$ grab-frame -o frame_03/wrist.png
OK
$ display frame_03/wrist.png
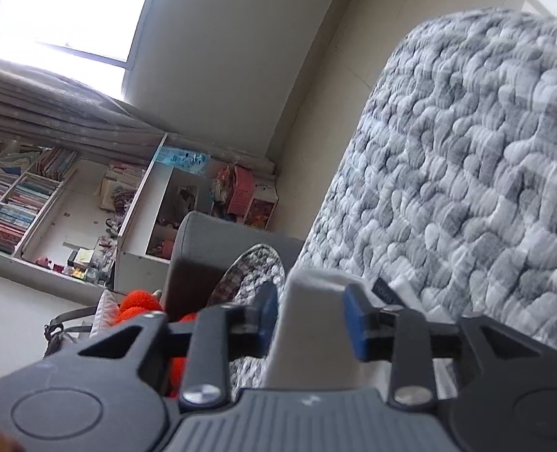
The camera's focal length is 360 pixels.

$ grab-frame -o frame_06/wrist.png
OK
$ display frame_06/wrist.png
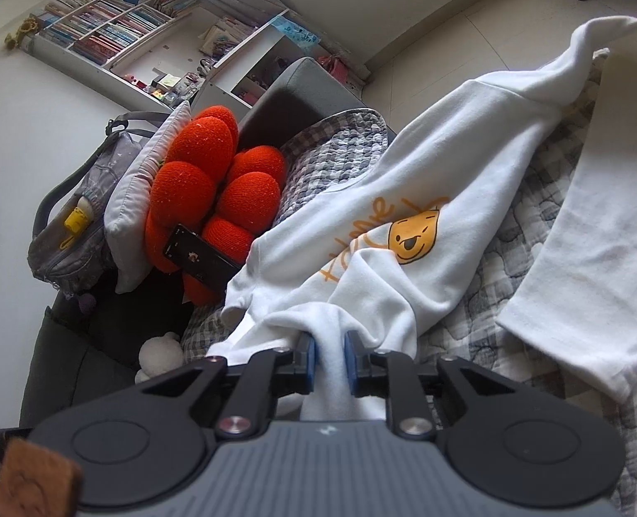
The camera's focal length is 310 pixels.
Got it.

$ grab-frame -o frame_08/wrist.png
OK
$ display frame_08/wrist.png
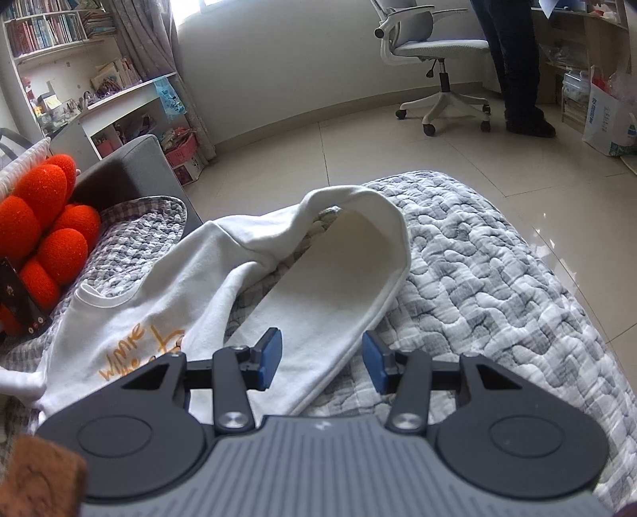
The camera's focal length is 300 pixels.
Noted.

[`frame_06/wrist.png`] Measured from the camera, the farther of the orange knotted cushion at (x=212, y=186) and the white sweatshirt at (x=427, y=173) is the orange knotted cushion.
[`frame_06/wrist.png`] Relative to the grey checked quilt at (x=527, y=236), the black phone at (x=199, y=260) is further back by 1.2 feet.
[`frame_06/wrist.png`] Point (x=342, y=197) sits 0.9 feet from the camera.
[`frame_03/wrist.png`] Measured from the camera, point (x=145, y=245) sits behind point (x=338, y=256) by 3.5 feet.
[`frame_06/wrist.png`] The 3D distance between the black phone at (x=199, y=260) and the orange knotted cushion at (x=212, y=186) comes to 0.5 feet.
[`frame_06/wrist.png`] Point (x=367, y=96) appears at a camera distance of 5.5 feet.
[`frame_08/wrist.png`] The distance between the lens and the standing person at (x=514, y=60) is 2.8 feet.
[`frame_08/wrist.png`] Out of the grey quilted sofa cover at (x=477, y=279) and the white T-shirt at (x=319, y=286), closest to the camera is the grey quilted sofa cover.
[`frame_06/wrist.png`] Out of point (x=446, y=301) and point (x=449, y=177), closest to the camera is point (x=446, y=301).
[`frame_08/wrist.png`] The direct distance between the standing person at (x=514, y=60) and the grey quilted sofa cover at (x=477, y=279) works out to 4.4 feet.
